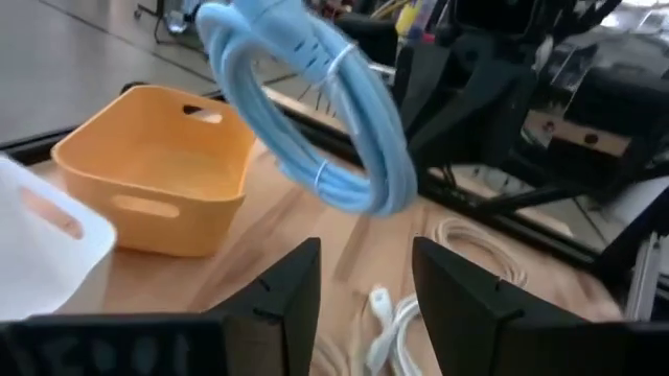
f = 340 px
Range to the yellow plastic bin?
39.8cm
For a two-finger grasp, how wide is the yellow plastic bin?
19.1cm
